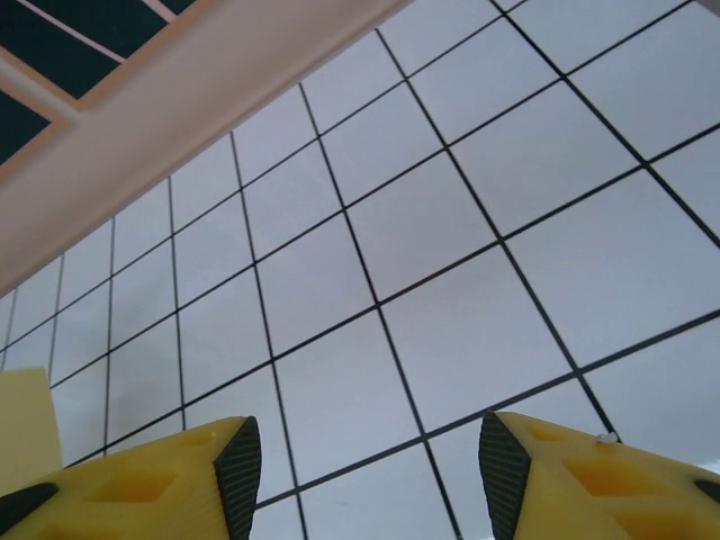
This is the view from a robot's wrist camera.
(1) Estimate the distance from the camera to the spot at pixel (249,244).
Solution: Approx. 0.43 m.
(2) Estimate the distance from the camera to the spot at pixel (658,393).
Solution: Approx. 0.23 m.
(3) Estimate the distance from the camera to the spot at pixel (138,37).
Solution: Approx. 0.45 m.
